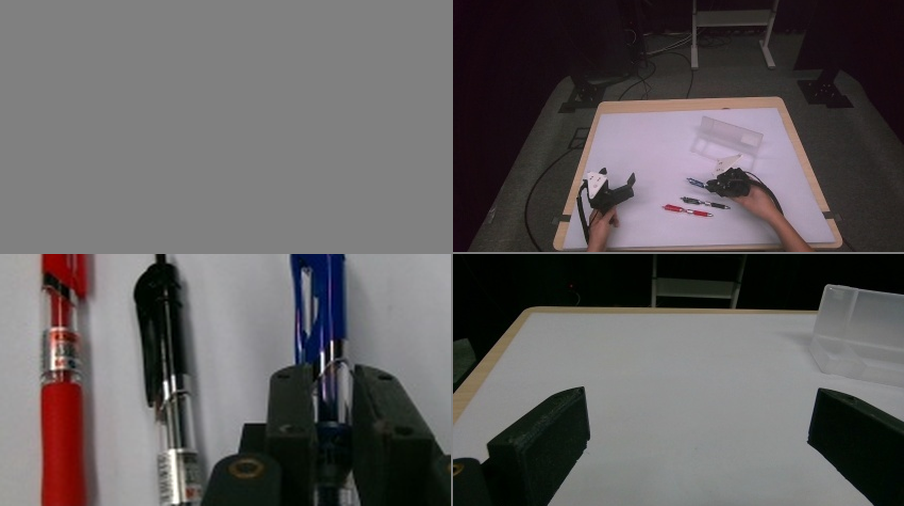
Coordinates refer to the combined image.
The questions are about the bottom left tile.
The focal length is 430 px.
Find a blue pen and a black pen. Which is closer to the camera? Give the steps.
Blue pen: pixel (320, 280), depth ≈ 10.5 cm
Black pen: pixel (162, 329), depth ≈ 14.0 cm
Comparison: 10.5 < 14.0
Answer: blue pen
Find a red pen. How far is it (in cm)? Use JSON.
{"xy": [62, 280], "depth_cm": 14.7}
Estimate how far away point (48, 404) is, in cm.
12.9
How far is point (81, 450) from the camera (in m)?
0.128
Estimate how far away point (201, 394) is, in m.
0.141
